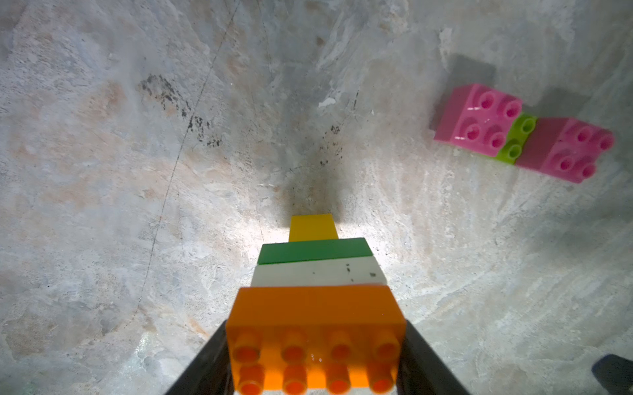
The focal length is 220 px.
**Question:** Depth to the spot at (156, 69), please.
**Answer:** 14.2 cm

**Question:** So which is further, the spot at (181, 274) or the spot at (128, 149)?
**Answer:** the spot at (181, 274)

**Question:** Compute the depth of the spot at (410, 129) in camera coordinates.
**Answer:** 16.1 cm

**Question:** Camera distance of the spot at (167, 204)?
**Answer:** 17.0 cm

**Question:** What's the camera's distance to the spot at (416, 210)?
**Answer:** 18.1 cm

